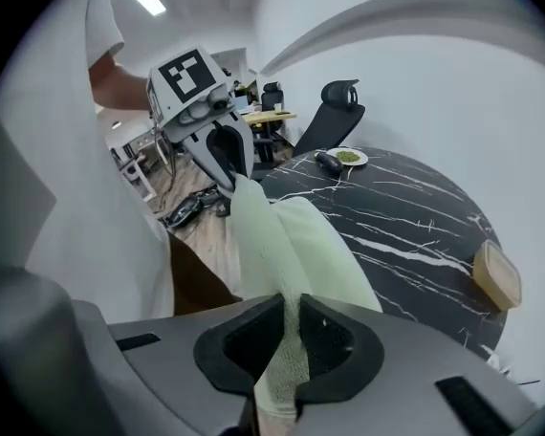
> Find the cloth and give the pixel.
column 274, row 240
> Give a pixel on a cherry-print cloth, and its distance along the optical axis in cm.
no cherry-print cloth in this image
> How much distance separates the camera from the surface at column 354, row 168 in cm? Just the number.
42.3
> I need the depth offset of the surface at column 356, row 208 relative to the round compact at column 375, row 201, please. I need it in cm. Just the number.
round compact not visible
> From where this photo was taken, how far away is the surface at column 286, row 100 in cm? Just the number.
201.0
